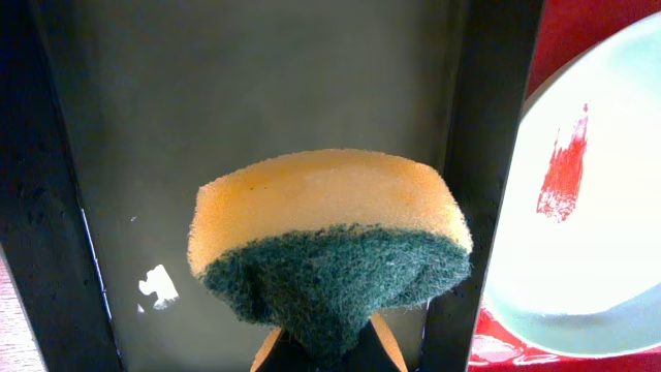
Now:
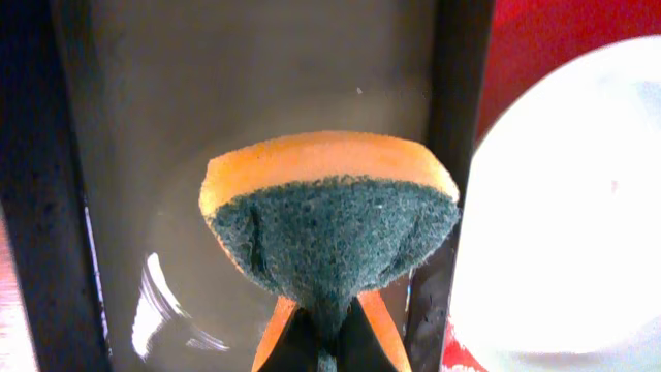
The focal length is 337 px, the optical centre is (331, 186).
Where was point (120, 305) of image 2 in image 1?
[123, 288]
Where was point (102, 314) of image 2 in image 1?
[105, 301]
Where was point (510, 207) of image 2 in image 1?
[537, 172]
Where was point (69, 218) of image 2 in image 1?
[61, 203]
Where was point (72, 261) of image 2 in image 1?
[70, 250]
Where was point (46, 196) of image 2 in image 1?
[33, 181]
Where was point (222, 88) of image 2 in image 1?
[225, 49]
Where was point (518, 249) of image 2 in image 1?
[542, 215]
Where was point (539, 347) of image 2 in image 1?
[557, 310]
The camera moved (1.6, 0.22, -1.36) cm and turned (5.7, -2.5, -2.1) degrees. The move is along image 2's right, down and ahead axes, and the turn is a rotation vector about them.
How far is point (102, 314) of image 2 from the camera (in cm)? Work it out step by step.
In image 1: (105, 301)
Lens distortion: small
With the camera's turn undone = (105, 301) rotated by (-5.7, 2.5, 2.1) degrees = (113, 328)
Shift in y = 328 - 314 = 14 px
Pixels from centre = 328 - 186 = 142 px
Depth = (focal length * move down - pixels from centre * move ahead) / shift = (337 * 0.22 - 142 * (-1.36)) / 14 = (74.14 - (-193.12)) / 14 = 267.26 / 14 = 19.1 cm
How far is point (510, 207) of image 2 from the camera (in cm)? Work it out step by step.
In image 1: (537, 172)
Lens distortion: small
With the camera's turn undone = (537, 172) rotated by (-5.7, 2.5, 2.1) degrees = (558, 214)
Shift in x = 558 - 510 = 48 px
Pixels from centre = 558 - 331 = 227 px
Depth = (focal length * move right - pixels from centre * move ahead) / shift = (337 * 1.6 - 227 * (-1.36)) / 48 = (539.2 - (-308.72)) / 48 = 847.92 / 48 = 17.7 cm
